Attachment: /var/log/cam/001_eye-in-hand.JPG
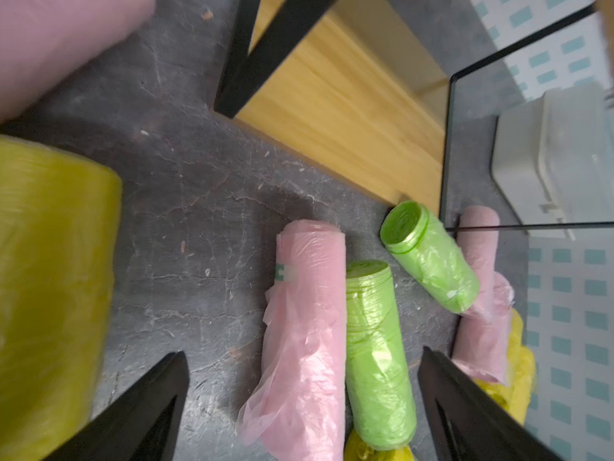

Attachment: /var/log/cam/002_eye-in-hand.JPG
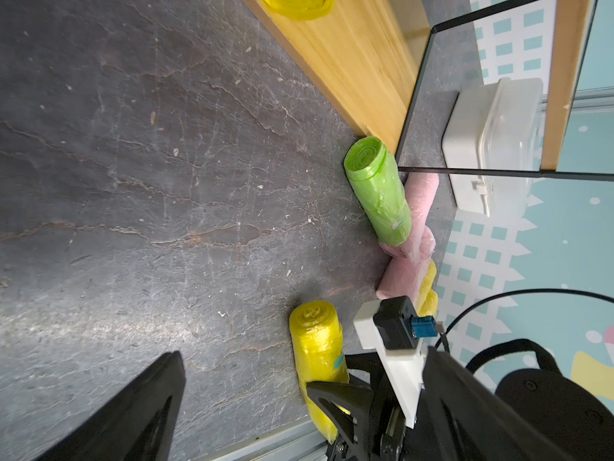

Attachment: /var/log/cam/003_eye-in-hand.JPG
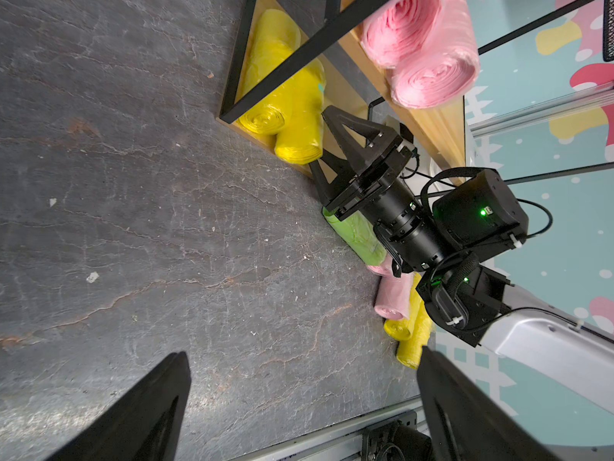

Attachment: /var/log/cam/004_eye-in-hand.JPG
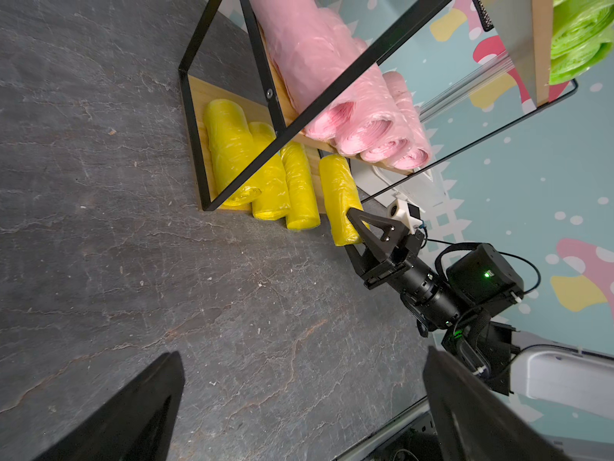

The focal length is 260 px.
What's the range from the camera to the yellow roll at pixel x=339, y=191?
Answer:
38 centimetres
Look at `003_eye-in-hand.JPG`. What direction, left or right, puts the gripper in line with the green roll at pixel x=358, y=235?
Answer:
right
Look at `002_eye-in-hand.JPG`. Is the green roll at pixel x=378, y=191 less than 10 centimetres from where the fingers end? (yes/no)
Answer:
no
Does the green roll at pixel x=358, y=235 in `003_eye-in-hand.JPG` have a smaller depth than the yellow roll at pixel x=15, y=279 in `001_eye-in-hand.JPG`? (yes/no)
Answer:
no
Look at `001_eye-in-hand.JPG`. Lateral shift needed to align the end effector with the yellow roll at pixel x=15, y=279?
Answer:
left: 10 centimetres
